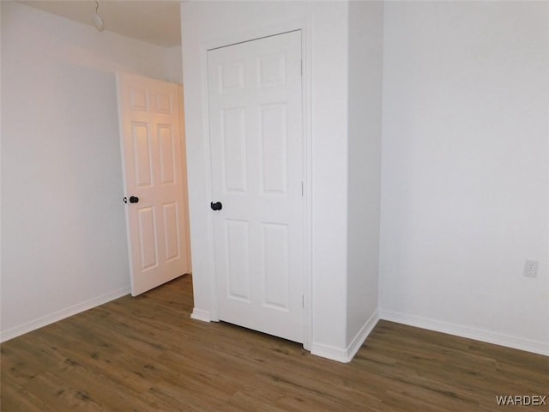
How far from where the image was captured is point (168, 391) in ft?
6.40

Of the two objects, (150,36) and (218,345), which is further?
(150,36)

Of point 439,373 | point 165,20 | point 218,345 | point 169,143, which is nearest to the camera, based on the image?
point 439,373

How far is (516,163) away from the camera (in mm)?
2207

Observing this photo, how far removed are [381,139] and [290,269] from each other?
1175 mm

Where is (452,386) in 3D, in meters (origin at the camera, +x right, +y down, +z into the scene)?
(0.98, 1.00, 1.94)

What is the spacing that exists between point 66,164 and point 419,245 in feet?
9.37

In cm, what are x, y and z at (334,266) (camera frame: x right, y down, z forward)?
(37, 37, 217)

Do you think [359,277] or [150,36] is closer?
[359,277]

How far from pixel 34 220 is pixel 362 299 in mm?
2525

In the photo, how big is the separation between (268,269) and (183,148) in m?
1.83

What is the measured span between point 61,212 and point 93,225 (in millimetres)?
314

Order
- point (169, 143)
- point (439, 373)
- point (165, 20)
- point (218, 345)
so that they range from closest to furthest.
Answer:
point (439, 373)
point (218, 345)
point (165, 20)
point (169, 143)

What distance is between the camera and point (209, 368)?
2160 millimetres

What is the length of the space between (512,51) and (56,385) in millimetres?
3370

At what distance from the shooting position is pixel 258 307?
99.9 inches

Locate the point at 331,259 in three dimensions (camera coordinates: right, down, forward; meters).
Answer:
(0.35, 0.33, 2.18)

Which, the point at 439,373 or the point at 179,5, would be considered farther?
the point at 179,5

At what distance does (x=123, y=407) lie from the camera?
184cm

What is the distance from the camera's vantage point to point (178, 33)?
128 inches

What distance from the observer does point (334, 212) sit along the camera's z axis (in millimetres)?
2125

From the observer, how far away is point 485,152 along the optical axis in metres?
2.29

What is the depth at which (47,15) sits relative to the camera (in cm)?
271
